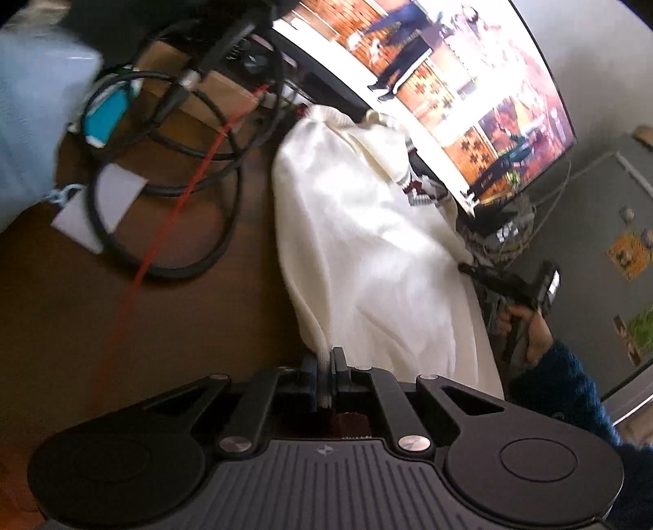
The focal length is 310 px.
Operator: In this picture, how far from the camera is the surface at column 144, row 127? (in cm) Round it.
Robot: Approx. 18 centimeters.
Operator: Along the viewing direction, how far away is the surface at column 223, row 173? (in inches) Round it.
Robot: Approx. 8 inches.
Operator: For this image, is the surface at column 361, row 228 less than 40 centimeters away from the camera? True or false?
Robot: True.
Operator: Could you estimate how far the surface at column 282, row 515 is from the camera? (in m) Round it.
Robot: Approx. 0.04 meters.
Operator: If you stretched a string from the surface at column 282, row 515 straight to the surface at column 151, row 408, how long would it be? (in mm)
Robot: Approx. 51 millimeters.
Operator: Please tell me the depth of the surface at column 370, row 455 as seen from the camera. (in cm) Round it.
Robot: Approx. 6 centimeters.
